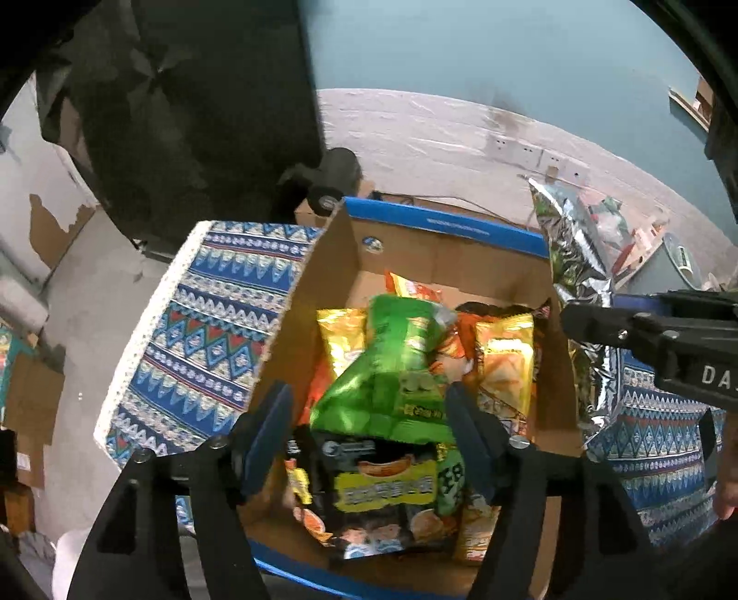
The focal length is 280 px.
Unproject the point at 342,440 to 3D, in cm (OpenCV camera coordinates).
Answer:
(-1.6, 8.2, 16.6)

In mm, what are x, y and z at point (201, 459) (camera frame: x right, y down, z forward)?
(-48, 43, 63)

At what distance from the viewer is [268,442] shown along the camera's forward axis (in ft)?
0.282

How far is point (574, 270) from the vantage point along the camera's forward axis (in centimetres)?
11.5

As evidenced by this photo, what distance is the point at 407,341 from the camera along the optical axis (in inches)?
6.94

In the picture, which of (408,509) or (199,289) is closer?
(408,509)

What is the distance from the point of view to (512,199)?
0.793 meters

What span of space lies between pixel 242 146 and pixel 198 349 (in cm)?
44.5

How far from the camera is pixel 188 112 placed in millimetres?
322

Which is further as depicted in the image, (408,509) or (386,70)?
(386,70)

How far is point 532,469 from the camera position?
2.42 inches

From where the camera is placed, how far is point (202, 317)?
0.338m

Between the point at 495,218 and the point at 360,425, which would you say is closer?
the point at 360,425

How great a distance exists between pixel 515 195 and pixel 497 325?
796 millimetres

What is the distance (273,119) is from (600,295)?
2.345 feet

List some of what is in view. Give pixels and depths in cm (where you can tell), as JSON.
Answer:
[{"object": "green bag", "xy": [392, 369]}, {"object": "cardboard box", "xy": [461, 249], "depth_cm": 27.0}]

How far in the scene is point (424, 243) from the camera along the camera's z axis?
0.282 m

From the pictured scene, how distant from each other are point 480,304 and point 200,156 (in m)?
0.524
